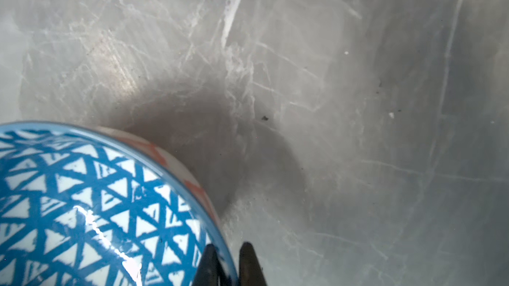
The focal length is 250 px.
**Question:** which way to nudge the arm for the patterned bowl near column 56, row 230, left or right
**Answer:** left

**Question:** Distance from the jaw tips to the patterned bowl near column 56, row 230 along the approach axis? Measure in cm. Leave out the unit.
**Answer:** 2.4

